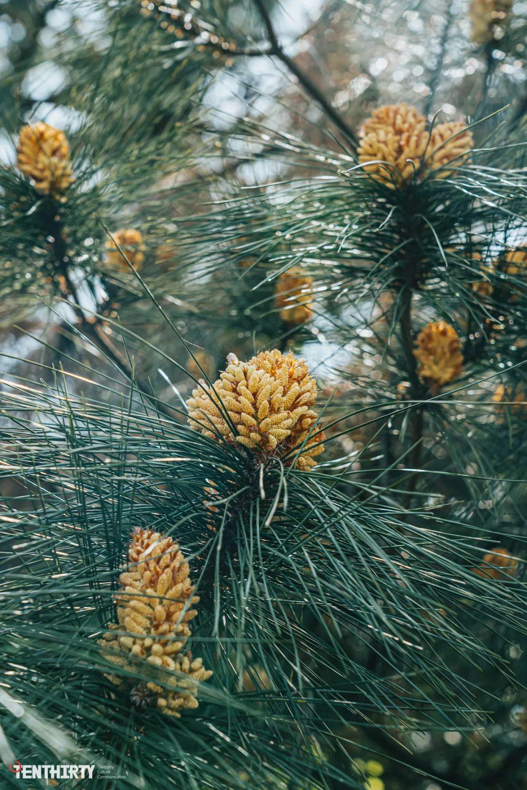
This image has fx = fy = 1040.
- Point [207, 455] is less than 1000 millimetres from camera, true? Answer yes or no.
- Yes
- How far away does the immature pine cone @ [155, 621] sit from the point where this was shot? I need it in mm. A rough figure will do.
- 398 millimetres
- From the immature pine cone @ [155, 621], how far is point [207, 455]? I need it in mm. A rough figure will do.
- 80 millimetres
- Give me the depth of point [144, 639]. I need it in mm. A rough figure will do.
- 392 millimetres
